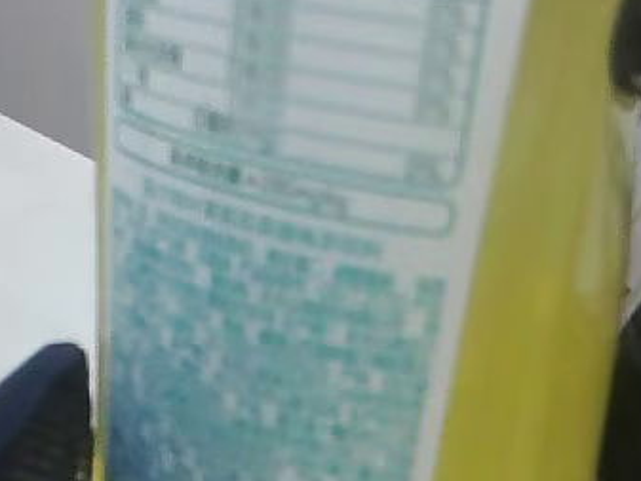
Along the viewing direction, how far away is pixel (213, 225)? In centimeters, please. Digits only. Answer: 10.1
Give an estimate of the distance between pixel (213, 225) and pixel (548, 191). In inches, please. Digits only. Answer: 1.4
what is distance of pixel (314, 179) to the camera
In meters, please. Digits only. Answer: 0.095
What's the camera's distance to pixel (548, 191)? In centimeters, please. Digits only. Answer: 9.6
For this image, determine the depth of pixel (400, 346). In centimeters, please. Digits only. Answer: 9.9
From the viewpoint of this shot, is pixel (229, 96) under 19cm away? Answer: yep
